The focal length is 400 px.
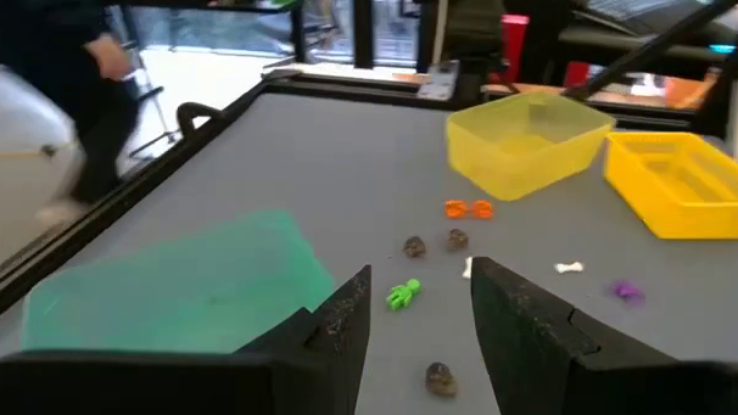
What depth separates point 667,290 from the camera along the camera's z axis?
0.353 metres

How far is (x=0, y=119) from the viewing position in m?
2.516

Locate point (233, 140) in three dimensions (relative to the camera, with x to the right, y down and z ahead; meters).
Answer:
(-0.197, -0.098, 0.577)

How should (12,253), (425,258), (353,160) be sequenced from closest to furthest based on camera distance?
(425,258) → (353,160) → (12,253)

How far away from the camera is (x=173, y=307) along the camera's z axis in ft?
1.116

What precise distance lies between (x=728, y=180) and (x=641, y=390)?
533 millimetres

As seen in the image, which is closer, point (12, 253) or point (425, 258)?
point (425, 258)

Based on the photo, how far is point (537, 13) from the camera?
2.812 feet

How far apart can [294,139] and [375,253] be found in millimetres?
265

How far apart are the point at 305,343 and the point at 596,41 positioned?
0.980m

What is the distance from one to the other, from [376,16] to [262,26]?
1.109 meters

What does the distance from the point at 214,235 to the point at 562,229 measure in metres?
0.349

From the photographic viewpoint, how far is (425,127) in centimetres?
61.1

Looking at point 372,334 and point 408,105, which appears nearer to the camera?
point 372,334

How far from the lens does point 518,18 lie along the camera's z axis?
2.929 feet

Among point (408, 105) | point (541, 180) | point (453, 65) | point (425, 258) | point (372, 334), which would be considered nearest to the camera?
point (372, 334)

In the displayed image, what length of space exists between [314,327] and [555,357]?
40 millimetres

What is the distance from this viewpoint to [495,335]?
0.087m

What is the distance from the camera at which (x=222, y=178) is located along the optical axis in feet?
1.645

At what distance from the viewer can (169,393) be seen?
0.036m

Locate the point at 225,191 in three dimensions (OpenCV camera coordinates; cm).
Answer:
(-17.2, -1.9, 47.7)

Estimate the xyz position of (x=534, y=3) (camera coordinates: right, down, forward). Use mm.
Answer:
(360, -446, 847)

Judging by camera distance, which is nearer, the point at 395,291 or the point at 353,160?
the point at 395,291
